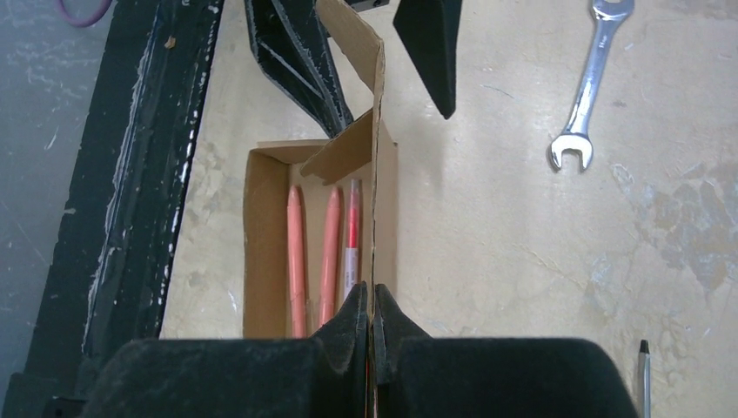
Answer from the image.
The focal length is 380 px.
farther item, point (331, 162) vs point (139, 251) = point (139, 251)
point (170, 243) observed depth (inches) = 13.2
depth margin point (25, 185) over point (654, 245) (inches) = 2.6
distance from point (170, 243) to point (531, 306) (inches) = 12.3
